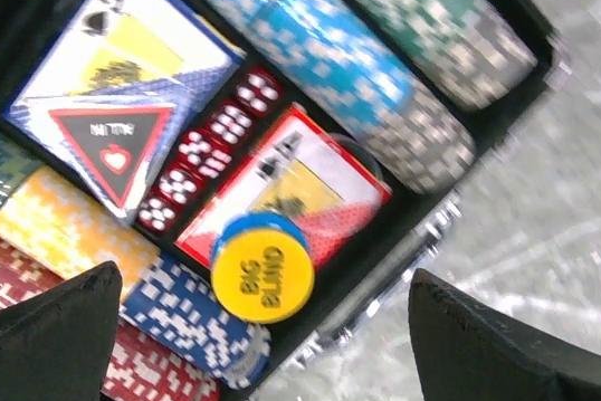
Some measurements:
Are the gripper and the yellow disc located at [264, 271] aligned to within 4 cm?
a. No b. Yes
a.
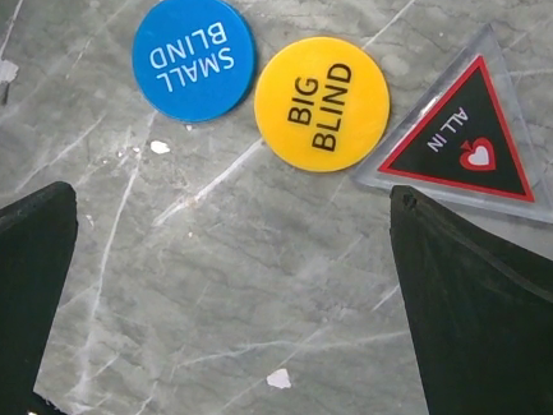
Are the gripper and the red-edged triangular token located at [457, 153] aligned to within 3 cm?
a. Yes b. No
b.
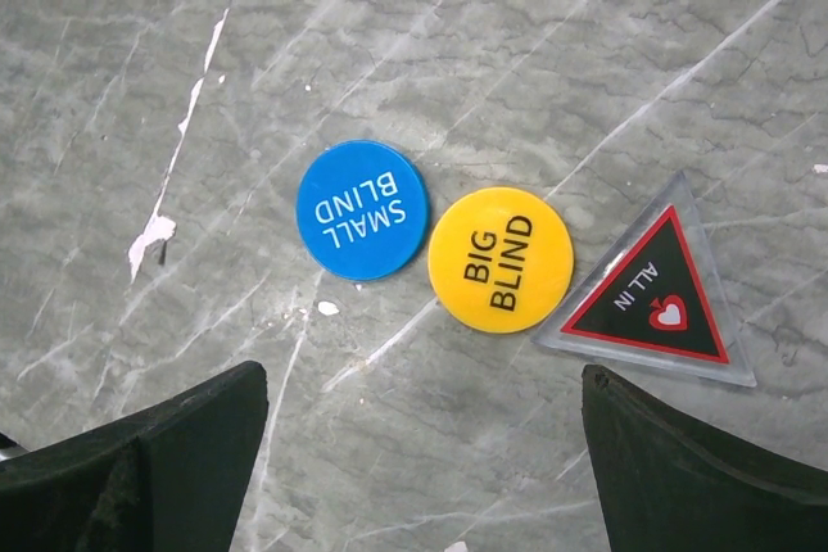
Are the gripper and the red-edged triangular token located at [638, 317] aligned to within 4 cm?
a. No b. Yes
a.
